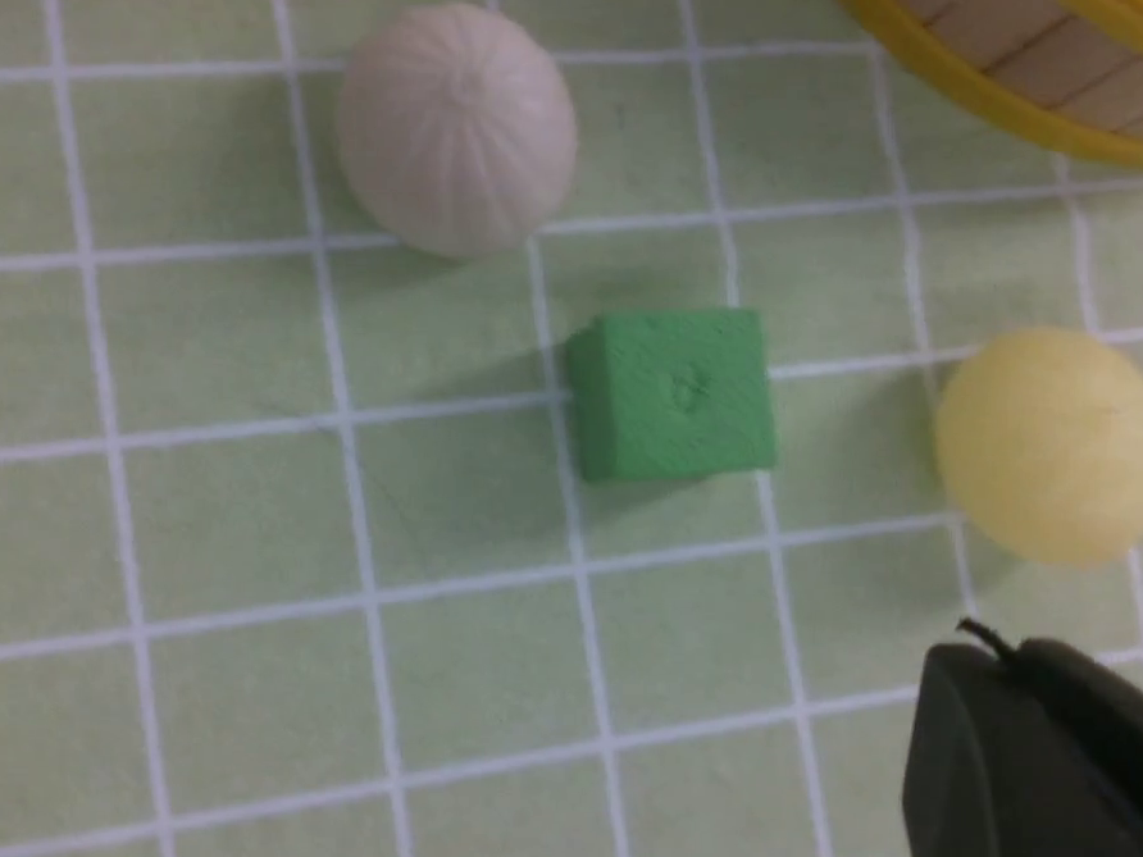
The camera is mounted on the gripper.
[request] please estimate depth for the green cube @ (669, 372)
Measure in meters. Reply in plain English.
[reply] The green cube @ (669, 372) appears at a camera distance of 0.239 m.
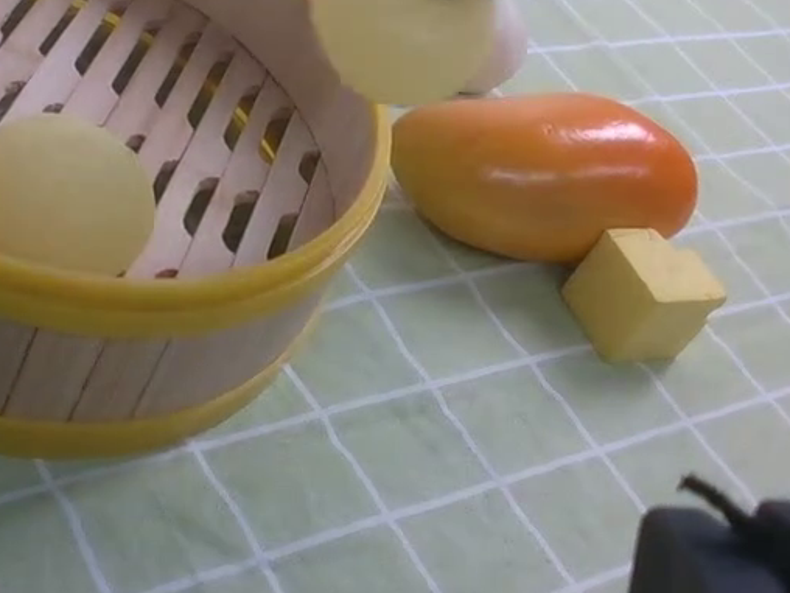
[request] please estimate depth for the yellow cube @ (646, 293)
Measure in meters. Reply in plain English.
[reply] The yellow cube @ (646, 293) appears at a camera distance of 0.494 m.
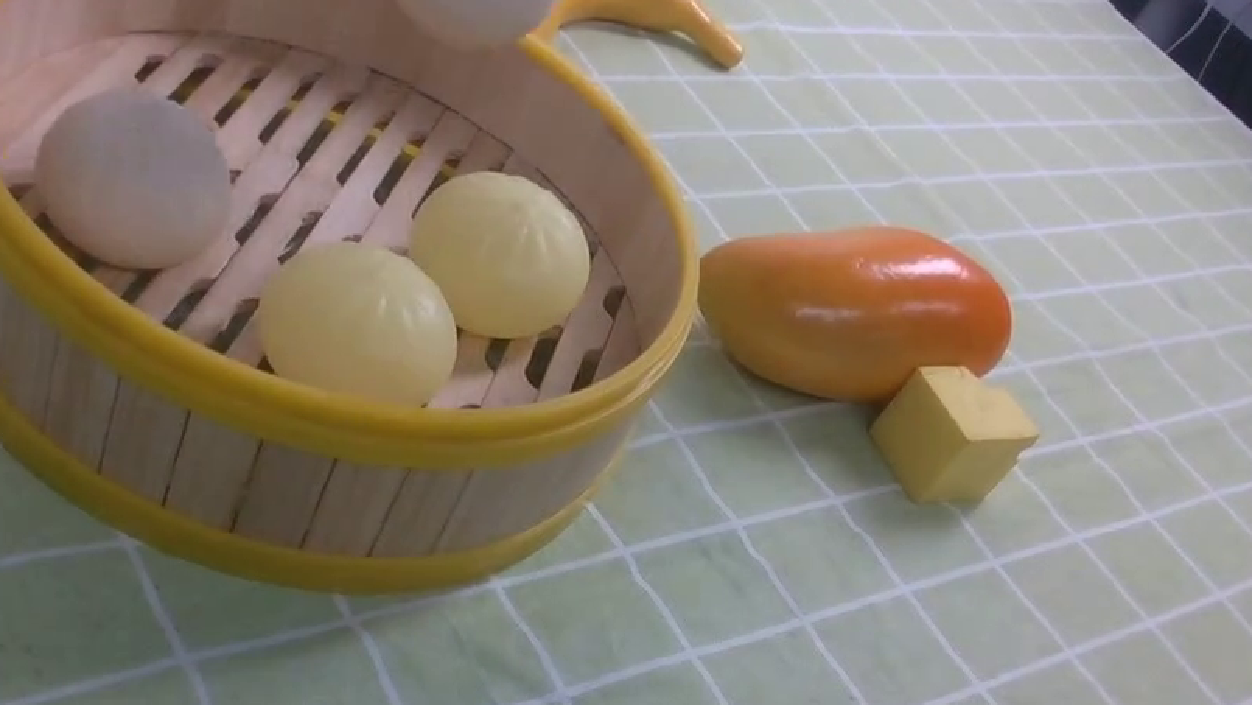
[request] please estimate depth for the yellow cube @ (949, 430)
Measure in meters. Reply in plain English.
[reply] The yellow cube @ (949, 430) appears at a camera distance of 0.486 m.
